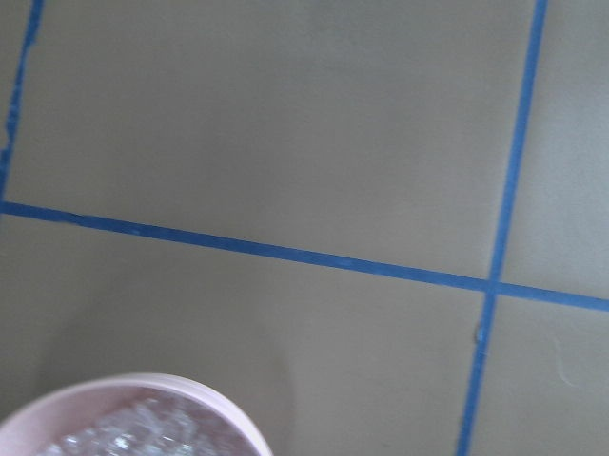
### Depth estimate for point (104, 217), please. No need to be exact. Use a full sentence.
The estimated depth of point (104, 217) from the camera is 35 centimeters.

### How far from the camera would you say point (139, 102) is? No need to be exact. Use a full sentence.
The range from the camera to point (139, 102) is 35 centimeters.

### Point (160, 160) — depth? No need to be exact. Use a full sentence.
The distance between the camera and point (160, 160) comes out to 35 centimeters.

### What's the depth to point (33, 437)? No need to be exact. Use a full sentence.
The picture puts point (33, 437) at a depth of 29 centimeters.

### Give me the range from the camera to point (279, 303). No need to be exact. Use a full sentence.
The depth of point (279, 303) is 35 centimeters.

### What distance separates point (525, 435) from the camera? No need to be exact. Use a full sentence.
As far as I can tell, point (525, 435) is 36 centimeters from the camera.

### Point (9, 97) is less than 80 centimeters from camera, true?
Yep.

